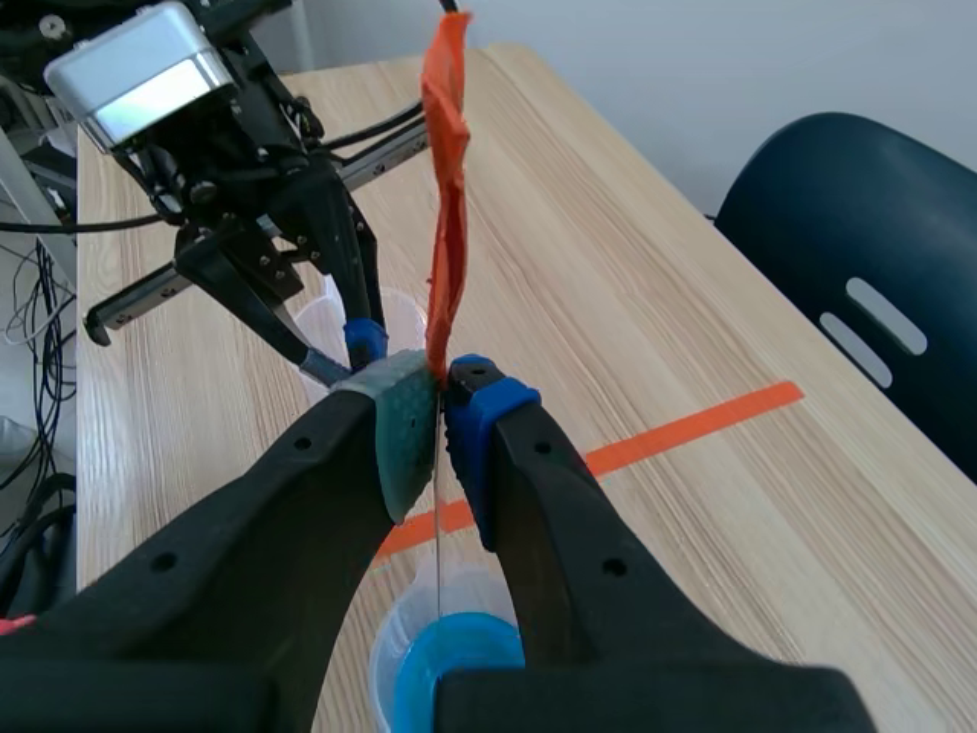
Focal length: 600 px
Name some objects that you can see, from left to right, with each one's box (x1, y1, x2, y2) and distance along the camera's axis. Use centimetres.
1. clear plastic cup: [295, 276, 426, 405]; 42.0 cm
2. clear plastic cup: [369, 554, 524, 733]; 32.2 cm
3. orange tape: [374, 499, 473, 562]; 40.2 cm
4. orange tape: [586, 382, 803, 476]; 44.1 cm
5. dark blue chair: [716, 113, 977, 481]; 61.4 cm

